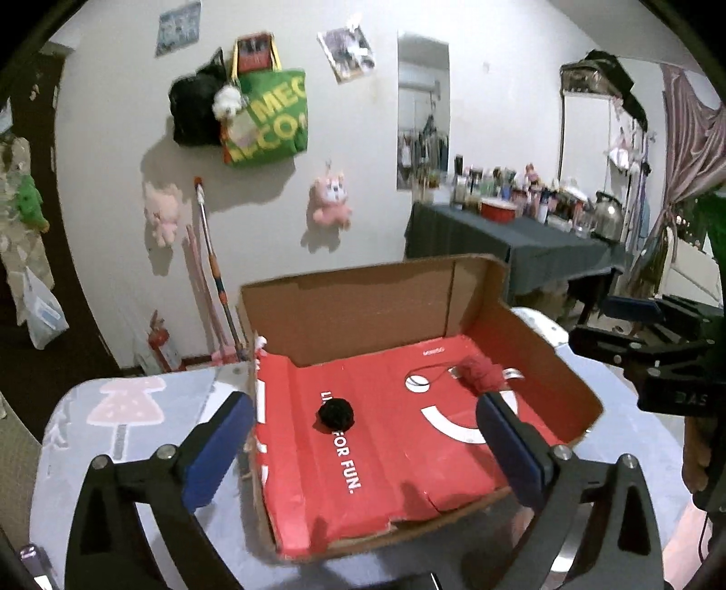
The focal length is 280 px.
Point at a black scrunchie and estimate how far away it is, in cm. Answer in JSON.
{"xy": [336, 412], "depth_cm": 28.5}
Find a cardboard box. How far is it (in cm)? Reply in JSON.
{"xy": [318, 318], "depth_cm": 35.5}
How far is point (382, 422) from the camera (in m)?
0.307
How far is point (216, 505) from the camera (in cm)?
20.5
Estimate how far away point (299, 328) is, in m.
0.354
